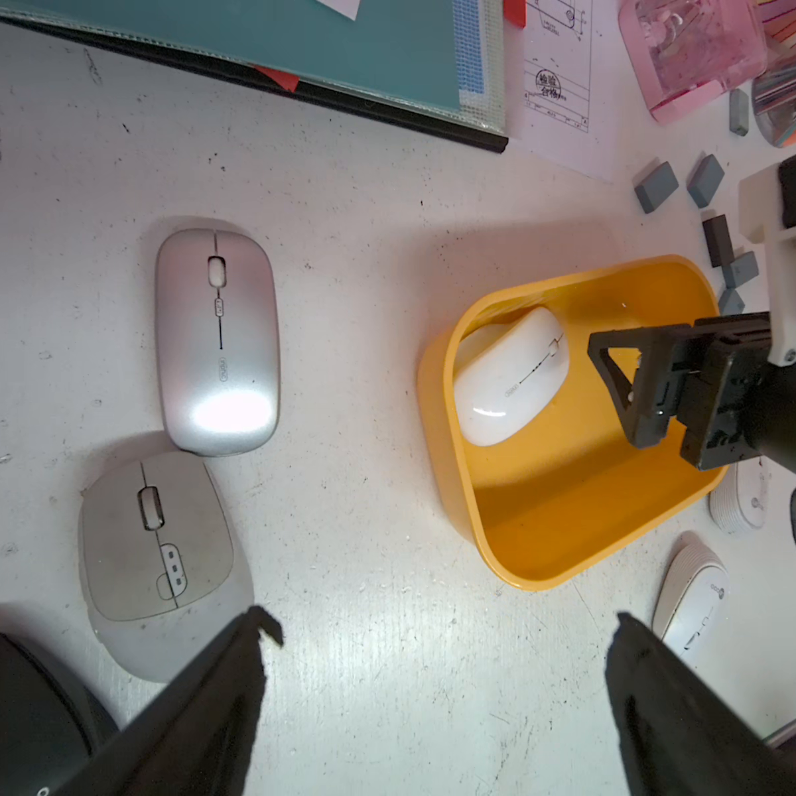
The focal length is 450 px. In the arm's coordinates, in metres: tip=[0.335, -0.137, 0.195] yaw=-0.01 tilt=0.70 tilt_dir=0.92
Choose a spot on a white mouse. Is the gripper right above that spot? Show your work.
White mouse: pixel (164, 576)
Where the gripper would land: (292, 507)
Error right in the picture ≈ -0.061 m
Error up in the picture ≈ -0.020 m
Picture right, in the arm's axes = (cos(yaw), sin(yaw)) = (cos(-0.01), sin(-0.01)) = (1.000, -0.010)
Picture up, in the arm's axes = (-sin(yaw), cos(yaw)) = (0.010, 1.000)
Move = error right · picture right + error up · picture up = -0.061 · (1.000, -0.010) + (-0.020) · (0.010, 1.000) = (-0.061, -0.019) m
New position = tip + move = (0.335, -0.137) + (-0.061, -0.019) = (0.274, -0.156) m
Length of the move = √((-0.061)² + (-0.019)²) = 0.064 m
Lined up (within 0.02 m)? 0.064 ≥ 0.02, so no
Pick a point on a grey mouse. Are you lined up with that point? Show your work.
Grey mouse: pixel (213, 286)
Where the gripper would land: (292, 507)
Error right in the picture ≈ -0.044 m
Error up in the picture ≈ 0.110 m
Picture right, in the arm's axes = (cos(yaw), sin(yaw)) = (cos(-0.01), sin(-0.01)) = (1.000, -0.010)
Picture up, in the arm's axes = (-sin(yaw), cos(yaw)) = (0.010, 1.000)
Move = error right · picture right + error up · picture up = -0.044 · (1.000, -0.010) + 0.110 · (0.010, 1.000) = (-0.043, 0.110) m
New position = tip + move = (0.335, -0.137) + (-0.043, 0.110) = (0.292, -0.027) m
Length of the move = √((-0.043)² + 0.110²) = 0.118 m
Lined up (within 0.02 m)? 0.118 ≥ 0.02, so no
